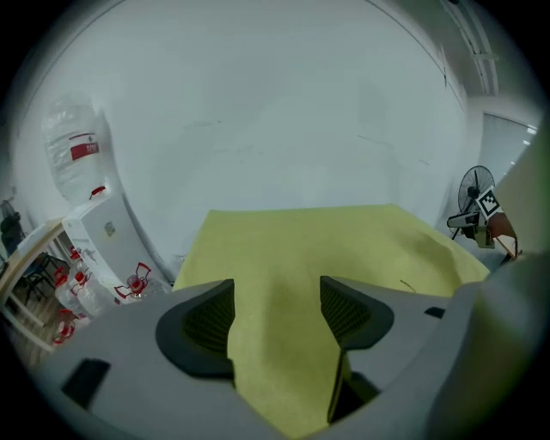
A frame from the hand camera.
Can the camera see the cloth right now? (Y/N)
Y

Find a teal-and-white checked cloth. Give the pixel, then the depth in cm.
The camera can't see the teal-and-white checked cloth from here.

What's the camera's distance to the spot at (x=316, y=155), in cm?
It's about 55.2 cm away.

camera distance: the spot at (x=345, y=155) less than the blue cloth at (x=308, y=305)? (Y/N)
I don't see a blue cloth.

